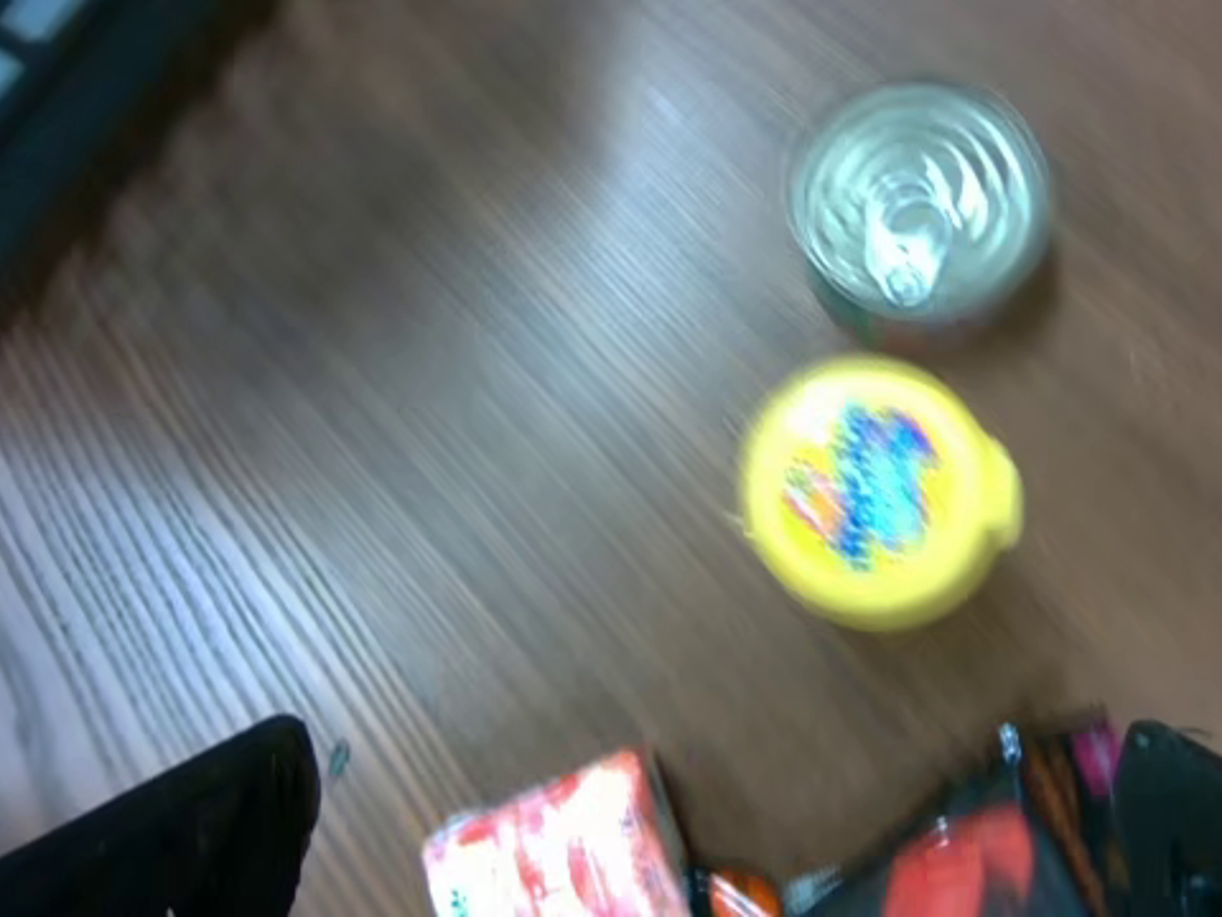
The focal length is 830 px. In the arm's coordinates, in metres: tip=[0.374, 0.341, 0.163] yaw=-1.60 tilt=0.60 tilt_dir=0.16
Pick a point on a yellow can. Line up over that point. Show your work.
Yellow can: at (879, 480)
Where the gripper would land: (786, 653)
Offset right in the picture ≈ 0.024 m
Offset up in the picture ≈ 0.042 m
Picture right, in the arm's axes = (cos(yaw), sin(yaw)) = (cos(-1.60), sin(-1.60)) = (-0.029, -1.000)
Picture up, in the arm's axes = (-sin(yaw), cos(yaw)) = (1.000, -0.029)
Move = offset right × picture right + offset up × picture up = 0.024 × (-0.029, -1.000) + 0.042 × (1.000, -0.029) = (0.041, -0.025) m
Target = tip + move = (0.374, 0.341) + (0.041, -0.025) = (0.415, 0.316) m
Length of the move = √(0.041² + (-0.025)²) = 0.048 m
Already lined up (within 0.02 m)? 0.048 ≥ 0.02, so no
